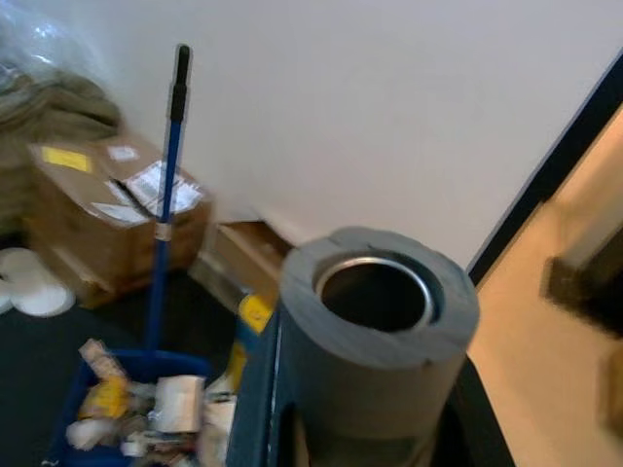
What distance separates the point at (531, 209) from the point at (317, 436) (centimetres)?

73.2

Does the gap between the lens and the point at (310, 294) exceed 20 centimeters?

No

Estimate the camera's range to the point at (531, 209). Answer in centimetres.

68.6

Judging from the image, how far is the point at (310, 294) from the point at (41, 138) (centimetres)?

111.8

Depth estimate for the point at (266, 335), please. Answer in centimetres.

8.1

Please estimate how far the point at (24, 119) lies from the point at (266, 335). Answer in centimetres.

112.8

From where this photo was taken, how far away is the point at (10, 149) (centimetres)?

91.0

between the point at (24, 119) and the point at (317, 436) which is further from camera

point at (24, 119)

